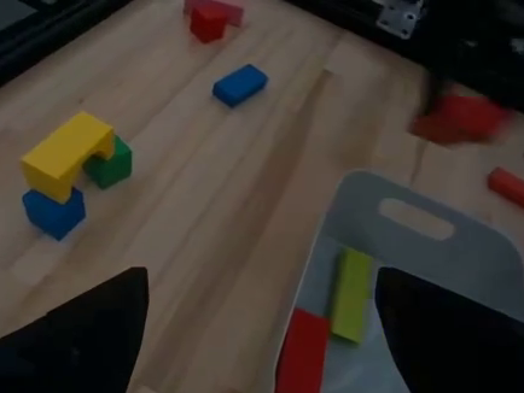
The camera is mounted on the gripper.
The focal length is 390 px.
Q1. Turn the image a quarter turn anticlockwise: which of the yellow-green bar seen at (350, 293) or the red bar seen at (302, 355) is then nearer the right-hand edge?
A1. the red bar

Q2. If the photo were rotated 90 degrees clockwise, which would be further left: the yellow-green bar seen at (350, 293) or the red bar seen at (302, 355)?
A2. the red bar

